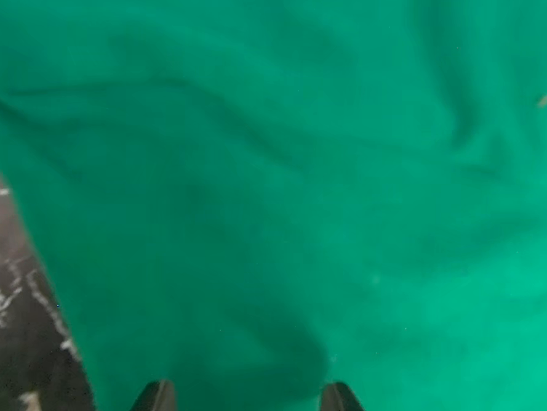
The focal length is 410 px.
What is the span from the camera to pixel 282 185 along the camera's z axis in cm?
9.5

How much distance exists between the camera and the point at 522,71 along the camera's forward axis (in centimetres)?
9.1

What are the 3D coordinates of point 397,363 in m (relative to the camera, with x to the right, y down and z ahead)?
(0.031, 0.037, 0.109)

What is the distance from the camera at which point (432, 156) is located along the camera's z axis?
0.10 m

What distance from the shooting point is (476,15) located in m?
0.09

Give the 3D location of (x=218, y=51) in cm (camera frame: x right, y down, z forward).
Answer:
(-1.2, -3.1, 8.5)

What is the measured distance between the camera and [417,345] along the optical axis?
10.8 centimetres

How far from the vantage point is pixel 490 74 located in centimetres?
9.0

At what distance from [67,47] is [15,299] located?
5.6 centimetres

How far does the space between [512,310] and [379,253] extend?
36 millimetres

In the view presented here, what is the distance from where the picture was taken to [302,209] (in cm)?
9.7

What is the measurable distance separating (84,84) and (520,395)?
126mm

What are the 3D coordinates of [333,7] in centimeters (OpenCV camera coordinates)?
(1.2, -3.9, 8.5)

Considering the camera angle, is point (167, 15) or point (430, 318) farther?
point (430, 318)

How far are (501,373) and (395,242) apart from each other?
4.3cm

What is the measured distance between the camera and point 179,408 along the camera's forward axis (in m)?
0.11

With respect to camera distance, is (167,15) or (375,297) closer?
(167,15)

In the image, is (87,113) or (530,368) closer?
(87,113)

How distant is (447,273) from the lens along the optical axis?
102 millimetres

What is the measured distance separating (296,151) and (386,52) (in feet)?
0.09

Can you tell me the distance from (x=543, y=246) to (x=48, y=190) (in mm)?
115
